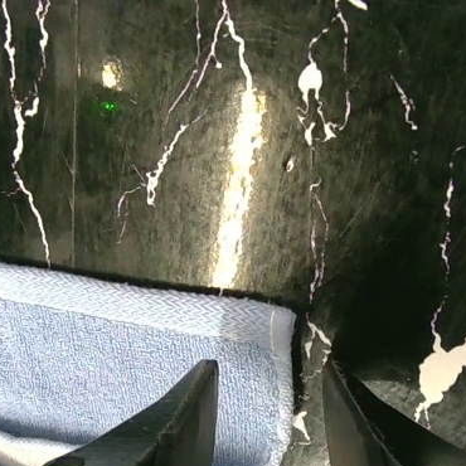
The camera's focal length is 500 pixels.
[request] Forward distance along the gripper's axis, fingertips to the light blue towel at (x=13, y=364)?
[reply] 0.031 m
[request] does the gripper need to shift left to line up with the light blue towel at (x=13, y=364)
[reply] yes
